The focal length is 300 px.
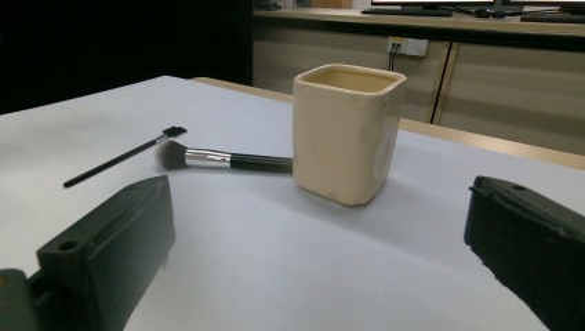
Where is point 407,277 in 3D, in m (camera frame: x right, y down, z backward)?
(0.081, 0.079, -0.209)

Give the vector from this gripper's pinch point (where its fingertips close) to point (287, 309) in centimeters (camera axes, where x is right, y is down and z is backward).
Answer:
(-1.2, 8.5, -7.6)

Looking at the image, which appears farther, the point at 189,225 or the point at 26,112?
the point at 26,112

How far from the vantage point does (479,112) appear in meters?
1.34

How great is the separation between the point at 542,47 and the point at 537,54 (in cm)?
39.0

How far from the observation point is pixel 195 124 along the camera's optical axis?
1.462 feet

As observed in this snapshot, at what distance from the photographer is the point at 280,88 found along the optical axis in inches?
71.03

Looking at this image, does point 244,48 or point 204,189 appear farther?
point 244,48

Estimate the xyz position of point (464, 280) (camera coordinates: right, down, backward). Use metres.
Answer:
(0.119, 0.080, -0.206)

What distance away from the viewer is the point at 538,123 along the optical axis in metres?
1.24

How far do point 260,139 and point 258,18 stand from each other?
1.08 metres

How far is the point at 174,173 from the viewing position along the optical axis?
1.074 feet

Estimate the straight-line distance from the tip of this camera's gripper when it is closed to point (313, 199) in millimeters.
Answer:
179

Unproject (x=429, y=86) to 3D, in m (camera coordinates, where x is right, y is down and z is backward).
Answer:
(0.642, -0.366, -1.391)

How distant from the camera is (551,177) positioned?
322 millimetres

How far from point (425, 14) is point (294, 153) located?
4.802 feet

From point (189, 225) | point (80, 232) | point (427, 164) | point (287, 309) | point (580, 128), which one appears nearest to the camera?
point (80, 232)

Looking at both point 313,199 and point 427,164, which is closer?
point 313,199

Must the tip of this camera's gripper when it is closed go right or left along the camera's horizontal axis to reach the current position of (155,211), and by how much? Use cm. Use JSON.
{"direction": "left", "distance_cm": 4.3}

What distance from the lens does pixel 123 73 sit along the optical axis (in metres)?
1.28

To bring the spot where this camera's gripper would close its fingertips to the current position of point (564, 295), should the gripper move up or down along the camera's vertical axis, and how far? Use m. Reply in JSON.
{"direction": "down", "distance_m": 0.020}

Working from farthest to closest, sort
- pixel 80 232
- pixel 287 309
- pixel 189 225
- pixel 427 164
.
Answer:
pixel 427 164, pixel 189 225, pixel 287 309, pixel 80 232

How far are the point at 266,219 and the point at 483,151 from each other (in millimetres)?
293

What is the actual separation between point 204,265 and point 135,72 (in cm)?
137.1

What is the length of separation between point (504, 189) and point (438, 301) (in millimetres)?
148

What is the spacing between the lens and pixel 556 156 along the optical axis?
15.91 inches

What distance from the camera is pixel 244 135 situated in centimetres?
41.1
